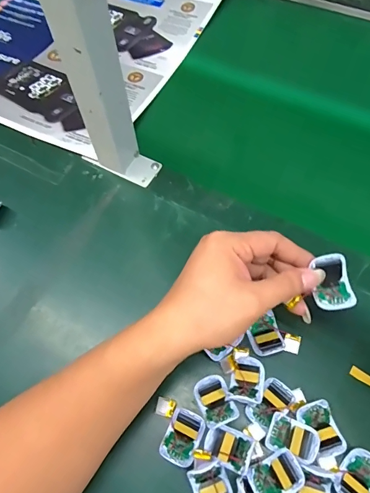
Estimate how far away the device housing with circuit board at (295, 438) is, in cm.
32.0
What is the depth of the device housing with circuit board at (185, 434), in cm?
32.8
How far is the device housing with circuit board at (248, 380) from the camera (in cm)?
34.2
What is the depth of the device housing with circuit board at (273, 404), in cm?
33.3
